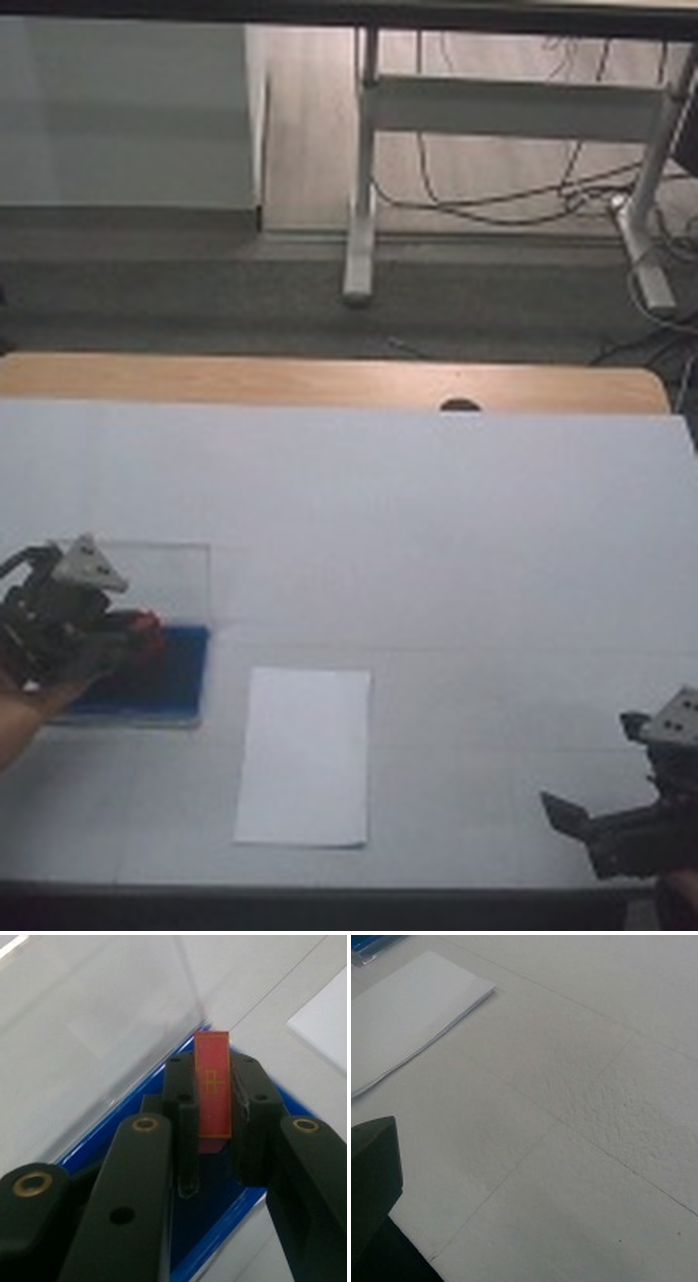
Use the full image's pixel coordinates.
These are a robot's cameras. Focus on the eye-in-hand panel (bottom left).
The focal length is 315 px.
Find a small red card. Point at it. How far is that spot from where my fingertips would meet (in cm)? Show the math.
Where the fingertips would meet: at (200, 1094), depth ≈ 10.8 cm
Small red card: at (213, 1090), depth ≈ 10.5 cm
Ahead = object depth - fingertip depth = 10.5 - 10.8 = -0.3 cm
Right of the fingertips ≈ 0.4 cm
Down from the fingertips ≈ -0.1 cm
Straight-line distance = √(ahead² + right² + down²) = √((-0.3)² + 0.4² + (-0.1)²) = 0.5 cm
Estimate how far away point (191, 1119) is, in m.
0.09
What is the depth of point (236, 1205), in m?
0.15
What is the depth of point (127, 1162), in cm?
6.6
